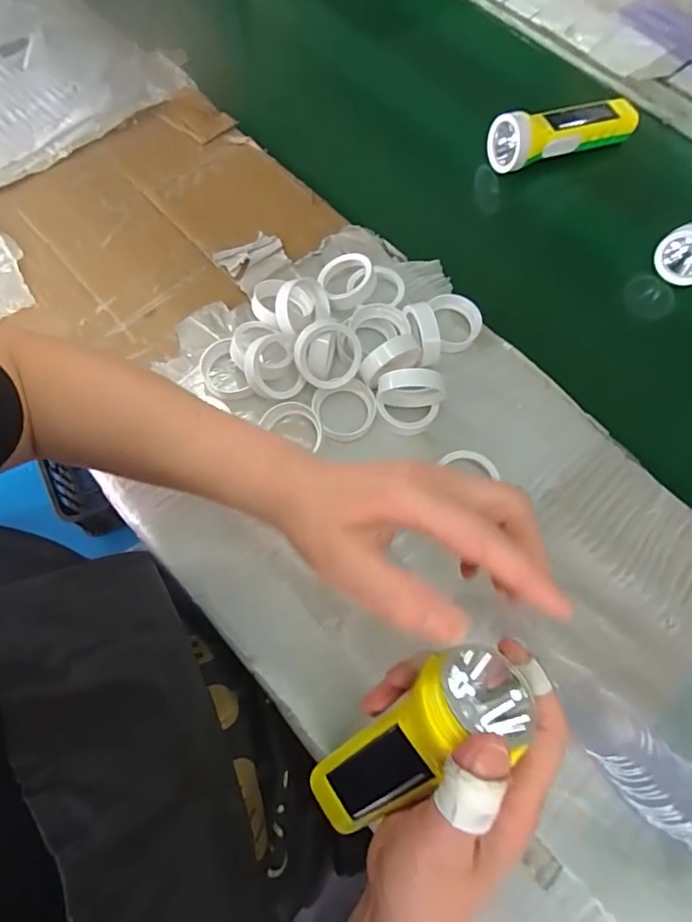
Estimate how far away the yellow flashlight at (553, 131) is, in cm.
55.6
